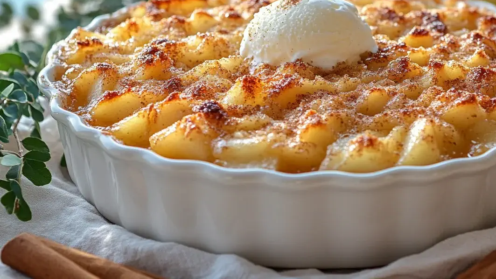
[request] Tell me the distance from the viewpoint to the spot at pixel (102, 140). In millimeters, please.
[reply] 444
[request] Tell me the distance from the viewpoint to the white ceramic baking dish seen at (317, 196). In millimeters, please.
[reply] 428
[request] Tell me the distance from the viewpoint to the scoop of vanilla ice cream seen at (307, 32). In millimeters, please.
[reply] 492
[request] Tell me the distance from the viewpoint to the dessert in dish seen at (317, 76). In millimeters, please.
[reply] 482
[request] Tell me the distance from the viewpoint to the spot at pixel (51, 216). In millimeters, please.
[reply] 469
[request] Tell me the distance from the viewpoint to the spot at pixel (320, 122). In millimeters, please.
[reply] 441
